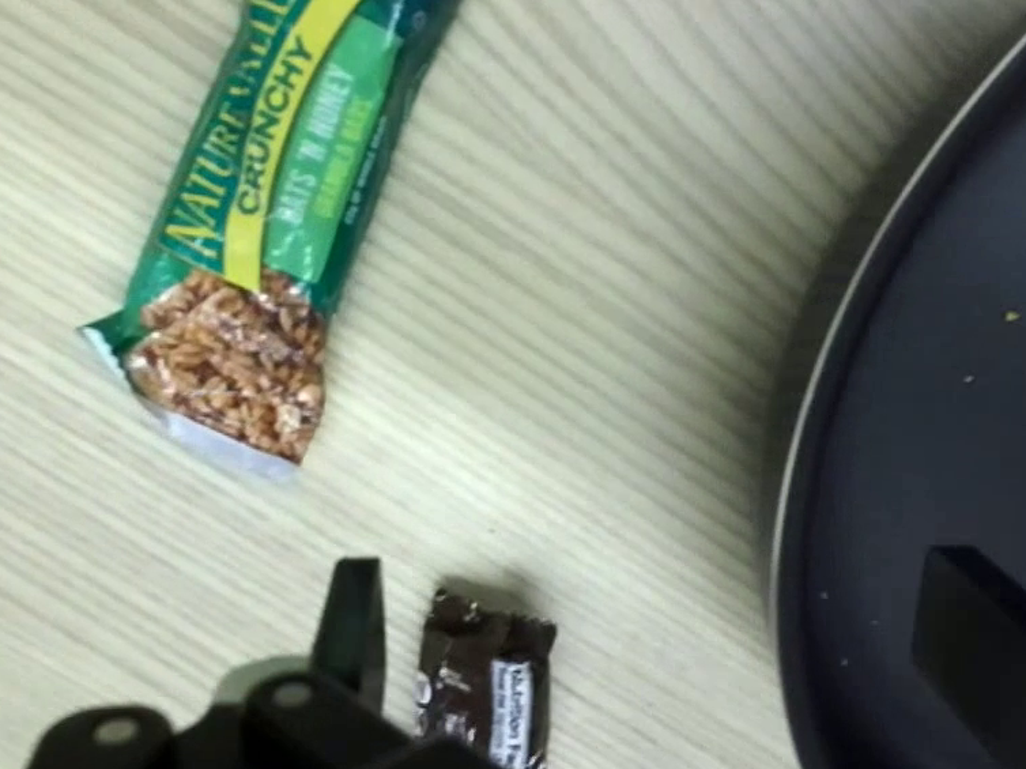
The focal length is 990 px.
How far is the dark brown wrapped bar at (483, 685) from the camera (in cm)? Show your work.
Real size ≈ 3.3 cm
Opposite edges: (418, 681), (548, 690)
Size in the image = √((548 - 418)² + (690 - 681)²) = 130 px
Depth = focal length × real size / size in the image = 990 × 3.3 / 130 = 25.1 cm
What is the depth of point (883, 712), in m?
0.259
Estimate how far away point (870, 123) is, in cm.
22.5
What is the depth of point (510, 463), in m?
0.249
